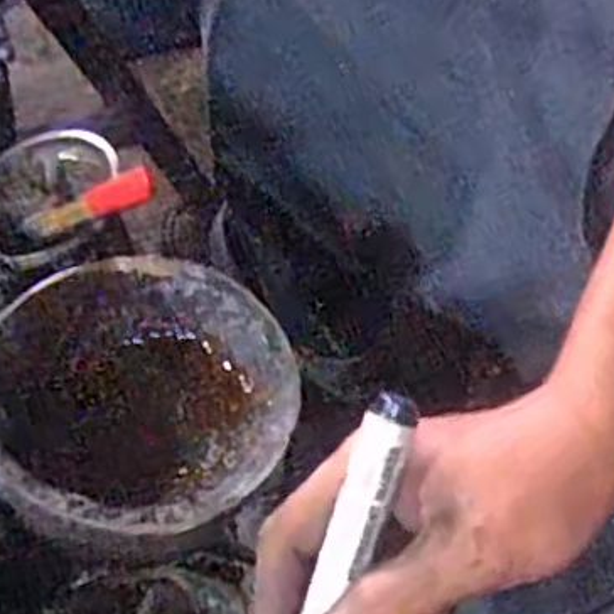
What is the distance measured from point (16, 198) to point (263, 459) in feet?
0.578

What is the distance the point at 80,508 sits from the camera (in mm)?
355

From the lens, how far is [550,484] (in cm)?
30.5

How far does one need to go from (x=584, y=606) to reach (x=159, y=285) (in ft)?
0.721

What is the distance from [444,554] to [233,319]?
16.3cm

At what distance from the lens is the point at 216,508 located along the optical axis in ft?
1.212

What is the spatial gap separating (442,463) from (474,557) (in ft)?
0.111

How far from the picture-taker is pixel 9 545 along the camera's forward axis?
36.9 centimetres

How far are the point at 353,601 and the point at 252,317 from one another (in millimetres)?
151

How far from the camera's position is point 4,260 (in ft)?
1.343

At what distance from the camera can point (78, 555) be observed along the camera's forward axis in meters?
0.378

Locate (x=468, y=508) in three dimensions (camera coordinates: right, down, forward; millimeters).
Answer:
(51, 63, 298)

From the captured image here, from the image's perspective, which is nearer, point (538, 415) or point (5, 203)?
point (538, 415)

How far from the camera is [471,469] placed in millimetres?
308

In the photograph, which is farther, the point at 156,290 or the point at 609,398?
the point at 156,290

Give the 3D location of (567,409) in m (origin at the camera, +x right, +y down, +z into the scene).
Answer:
(0.089, 0.035, 0.323)

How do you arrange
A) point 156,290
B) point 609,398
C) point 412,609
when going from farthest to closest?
point 156,290
point 609,398
point 412,609

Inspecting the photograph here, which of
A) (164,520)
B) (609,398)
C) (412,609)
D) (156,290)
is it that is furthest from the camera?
(156,290)

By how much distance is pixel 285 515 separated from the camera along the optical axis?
1.051ft

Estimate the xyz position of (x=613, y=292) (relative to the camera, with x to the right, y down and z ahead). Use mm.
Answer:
(109, -5, 338)

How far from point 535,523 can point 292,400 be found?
0.129 metres

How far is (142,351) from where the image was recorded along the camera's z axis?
1.399 feet
